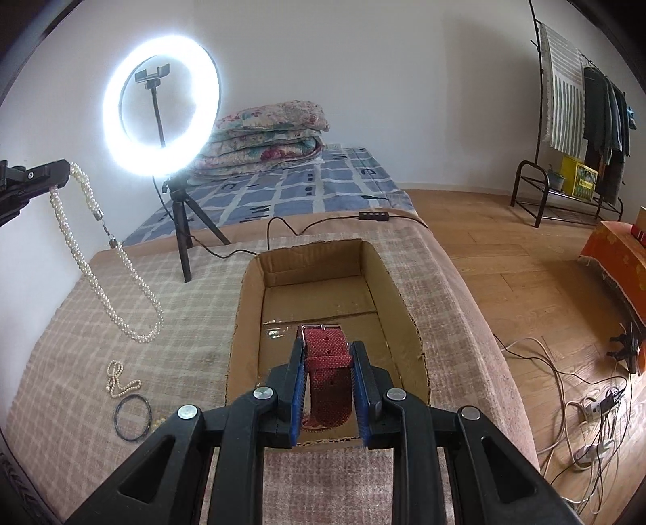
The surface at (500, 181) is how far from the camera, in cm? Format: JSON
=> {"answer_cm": 147.3}
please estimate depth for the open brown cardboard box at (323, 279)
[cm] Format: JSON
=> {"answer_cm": 37.7}
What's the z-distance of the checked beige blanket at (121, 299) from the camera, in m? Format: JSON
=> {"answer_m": 0.395}
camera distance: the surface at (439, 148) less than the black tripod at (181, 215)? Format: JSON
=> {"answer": false}
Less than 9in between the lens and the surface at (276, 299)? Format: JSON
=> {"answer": false}
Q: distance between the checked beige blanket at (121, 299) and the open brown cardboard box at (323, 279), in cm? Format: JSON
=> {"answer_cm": 42.9}
